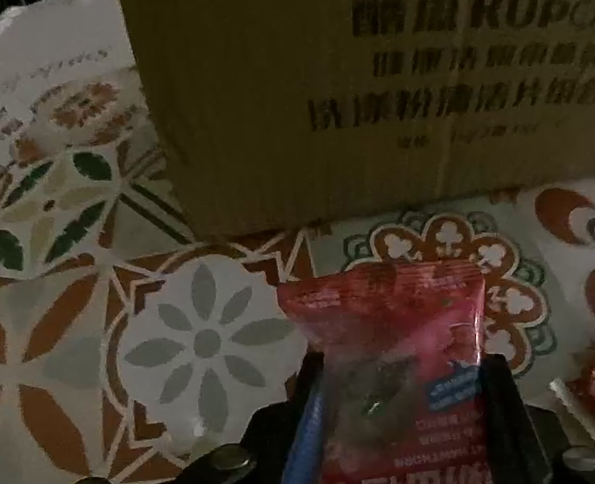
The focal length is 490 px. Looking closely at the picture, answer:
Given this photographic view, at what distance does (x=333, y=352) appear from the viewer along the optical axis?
0.361ft

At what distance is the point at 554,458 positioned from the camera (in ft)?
0.229

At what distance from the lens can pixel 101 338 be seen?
0.602 ft

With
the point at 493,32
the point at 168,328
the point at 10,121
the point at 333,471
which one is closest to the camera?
the point at 333,471

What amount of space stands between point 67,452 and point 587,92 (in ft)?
0.790

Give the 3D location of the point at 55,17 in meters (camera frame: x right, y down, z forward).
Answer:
(-0.288, -0.247, 0.464)

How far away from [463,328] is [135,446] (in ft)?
0.386

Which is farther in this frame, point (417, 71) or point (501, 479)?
point (417, 71)

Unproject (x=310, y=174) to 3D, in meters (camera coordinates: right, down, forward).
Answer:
(0.004, -0.025, 0.179)

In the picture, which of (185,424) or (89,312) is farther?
(89,312)

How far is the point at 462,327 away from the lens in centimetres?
11.1

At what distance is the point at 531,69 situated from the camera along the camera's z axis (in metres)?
0.151

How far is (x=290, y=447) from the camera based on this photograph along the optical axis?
8.2 cm

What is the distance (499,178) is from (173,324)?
14.7cm

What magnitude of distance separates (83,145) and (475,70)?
0.228 metres

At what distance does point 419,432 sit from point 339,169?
0.347ft

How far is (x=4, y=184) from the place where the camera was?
0.866 ft

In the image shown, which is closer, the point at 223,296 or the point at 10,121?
the point at 223,296

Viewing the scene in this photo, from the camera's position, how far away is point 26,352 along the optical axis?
7.23 inches

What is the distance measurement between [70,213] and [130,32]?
13.4 centimetres

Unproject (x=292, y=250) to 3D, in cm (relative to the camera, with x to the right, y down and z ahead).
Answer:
(-0.2, 0.3, 20.0)

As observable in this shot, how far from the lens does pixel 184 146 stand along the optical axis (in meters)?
0.162

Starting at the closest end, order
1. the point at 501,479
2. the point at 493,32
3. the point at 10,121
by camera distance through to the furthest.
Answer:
the point at 501,479 < the point at 493,32 < the point at 10,121
